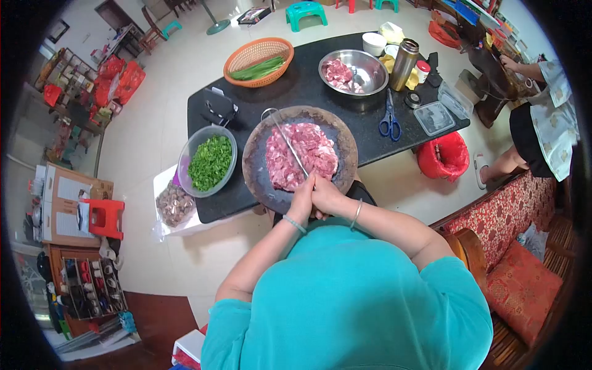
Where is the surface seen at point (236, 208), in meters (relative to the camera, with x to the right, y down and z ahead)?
(-0.192, 0.067, 0.586)

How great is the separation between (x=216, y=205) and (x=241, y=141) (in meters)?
0.230

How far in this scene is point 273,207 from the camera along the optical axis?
0.510 metres

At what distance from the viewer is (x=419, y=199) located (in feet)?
2.931

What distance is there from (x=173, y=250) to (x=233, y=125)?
1.133 metres

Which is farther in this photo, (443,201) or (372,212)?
(443,201)

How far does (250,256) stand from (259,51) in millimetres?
796

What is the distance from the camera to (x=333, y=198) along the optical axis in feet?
1.224

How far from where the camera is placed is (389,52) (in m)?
0.534

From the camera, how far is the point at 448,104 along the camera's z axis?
0.505 m

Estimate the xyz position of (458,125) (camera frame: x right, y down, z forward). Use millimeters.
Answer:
(617, -236, 491)

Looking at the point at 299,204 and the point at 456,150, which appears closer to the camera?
the point at 299,204

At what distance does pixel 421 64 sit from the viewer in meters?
0.480

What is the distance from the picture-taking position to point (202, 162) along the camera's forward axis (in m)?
0.559

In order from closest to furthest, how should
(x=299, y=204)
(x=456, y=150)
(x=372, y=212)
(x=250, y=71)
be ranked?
1. (x=372, y=212)
2. (x=299, y=204)
3. (x=250, y=71)
4. (x=456, y=150)

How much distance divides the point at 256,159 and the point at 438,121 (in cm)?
64.7

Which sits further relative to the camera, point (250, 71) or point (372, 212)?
point (250, 71)

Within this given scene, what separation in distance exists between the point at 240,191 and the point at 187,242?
2.887 feet

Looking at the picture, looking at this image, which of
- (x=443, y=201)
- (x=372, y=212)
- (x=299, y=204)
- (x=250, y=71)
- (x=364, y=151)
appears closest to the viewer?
(x=372, y=212)

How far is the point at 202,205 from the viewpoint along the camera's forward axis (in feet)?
1.963

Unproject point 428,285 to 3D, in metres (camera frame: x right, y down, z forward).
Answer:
(0.166, 0.123, 0.172)

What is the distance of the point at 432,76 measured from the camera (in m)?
0.552

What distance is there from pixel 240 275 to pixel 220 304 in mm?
75
